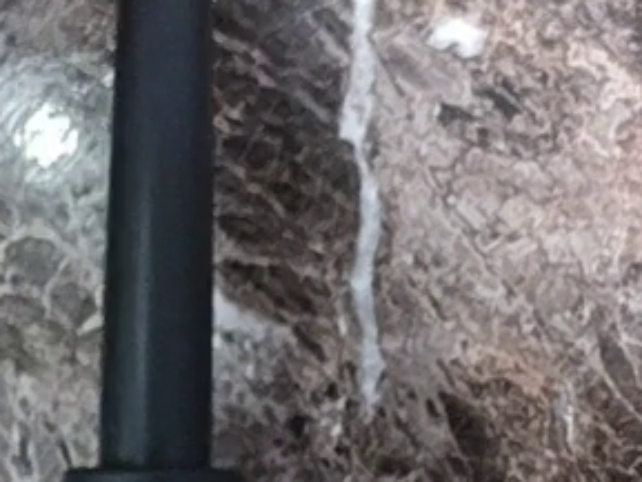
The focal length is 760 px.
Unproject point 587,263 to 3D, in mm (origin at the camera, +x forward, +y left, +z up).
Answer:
(117, -42, -3)

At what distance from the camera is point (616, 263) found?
0.117 m

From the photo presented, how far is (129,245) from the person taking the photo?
7.8 cm

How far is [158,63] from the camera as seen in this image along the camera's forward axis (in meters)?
0.085

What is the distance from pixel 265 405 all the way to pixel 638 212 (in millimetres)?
68

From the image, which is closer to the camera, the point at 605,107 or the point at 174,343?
the point at 174,343

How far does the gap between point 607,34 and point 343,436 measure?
8.1cm

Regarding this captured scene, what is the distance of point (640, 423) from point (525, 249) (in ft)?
0.108

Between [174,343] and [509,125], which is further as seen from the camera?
[509,125]

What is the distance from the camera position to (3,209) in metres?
0.115

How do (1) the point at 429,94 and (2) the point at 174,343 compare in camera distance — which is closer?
(2) the point at 174,343

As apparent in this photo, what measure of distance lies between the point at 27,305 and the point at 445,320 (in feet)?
0.211

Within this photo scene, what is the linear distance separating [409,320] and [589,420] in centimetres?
3.3

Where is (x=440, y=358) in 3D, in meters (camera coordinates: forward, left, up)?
(0.113, -0.018, -0.017)

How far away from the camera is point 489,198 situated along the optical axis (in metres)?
0.118

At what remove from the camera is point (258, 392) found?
0.364 ft

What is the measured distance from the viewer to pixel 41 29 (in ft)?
0.397

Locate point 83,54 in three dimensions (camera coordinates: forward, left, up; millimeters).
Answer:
(120, 38, 32)

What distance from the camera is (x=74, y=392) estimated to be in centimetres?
11.0

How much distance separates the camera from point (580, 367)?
11.4cm

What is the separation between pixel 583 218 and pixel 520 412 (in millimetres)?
32
